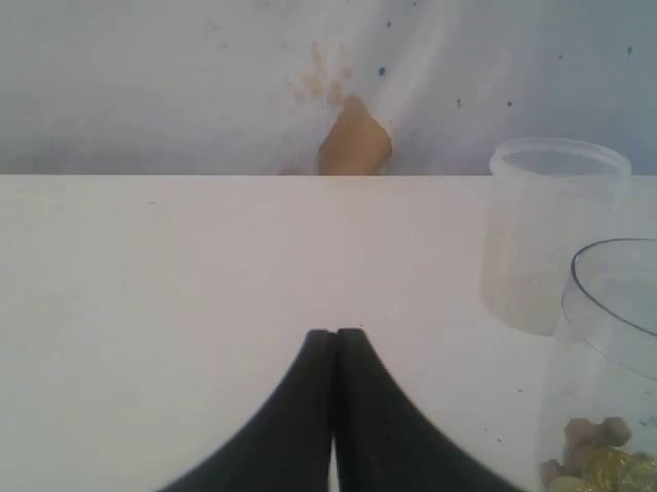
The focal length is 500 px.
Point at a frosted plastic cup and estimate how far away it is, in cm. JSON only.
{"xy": [557, 187], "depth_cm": 35.5}
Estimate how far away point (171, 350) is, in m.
0.40
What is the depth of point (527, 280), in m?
0.40
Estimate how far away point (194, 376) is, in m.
0.38
